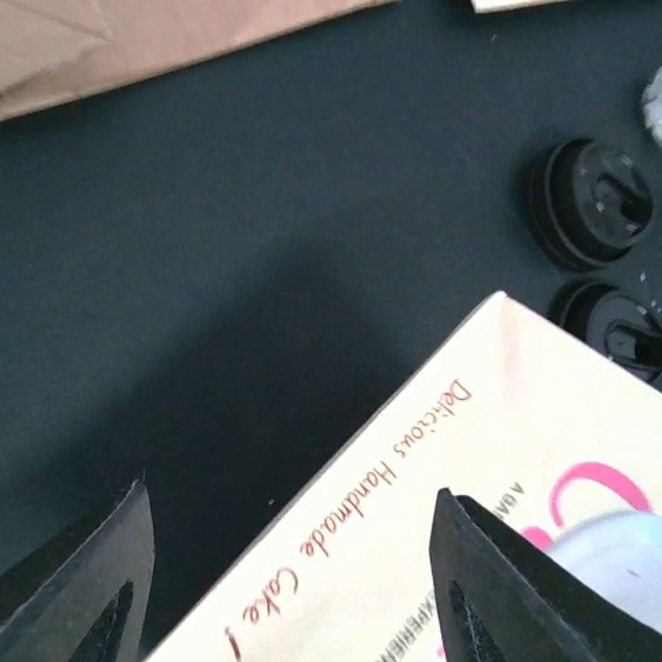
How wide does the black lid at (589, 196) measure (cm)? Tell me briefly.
Around 8.0 cm, I'd say.

